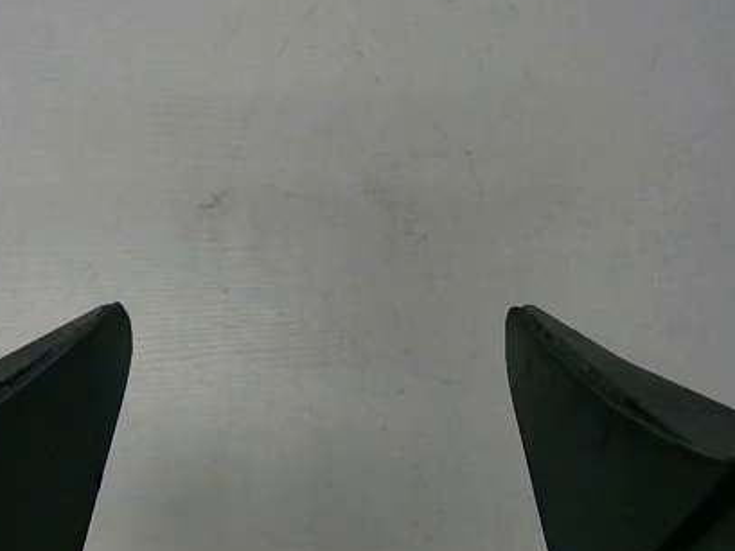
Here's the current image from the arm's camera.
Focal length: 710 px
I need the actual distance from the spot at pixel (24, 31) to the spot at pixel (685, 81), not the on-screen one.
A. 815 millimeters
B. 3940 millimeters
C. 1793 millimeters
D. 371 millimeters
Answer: D
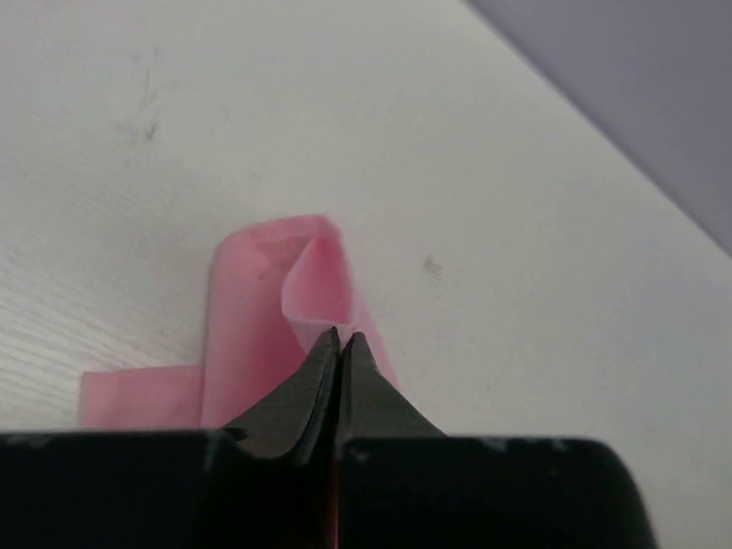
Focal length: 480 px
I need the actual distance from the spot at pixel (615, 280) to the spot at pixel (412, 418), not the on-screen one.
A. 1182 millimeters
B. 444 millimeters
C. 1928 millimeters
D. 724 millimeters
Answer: B
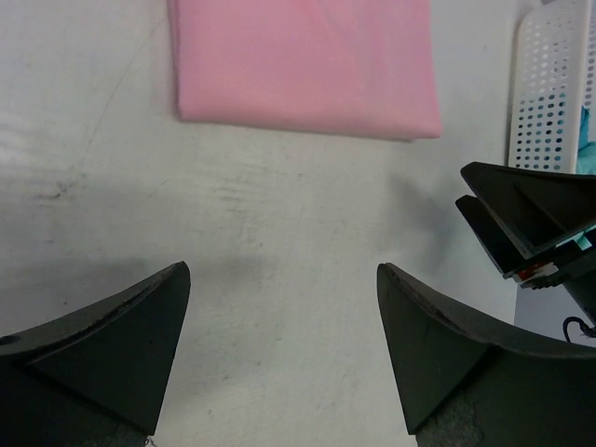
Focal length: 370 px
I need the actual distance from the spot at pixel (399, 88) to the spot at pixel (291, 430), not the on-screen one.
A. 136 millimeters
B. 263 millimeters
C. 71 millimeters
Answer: B
